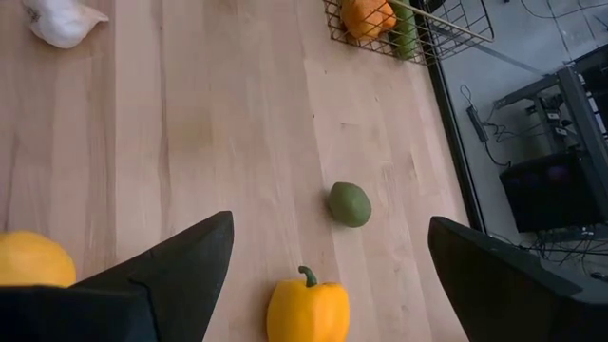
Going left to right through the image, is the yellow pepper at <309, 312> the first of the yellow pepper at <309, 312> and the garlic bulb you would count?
no
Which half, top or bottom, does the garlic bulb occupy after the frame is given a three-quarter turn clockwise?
bottom
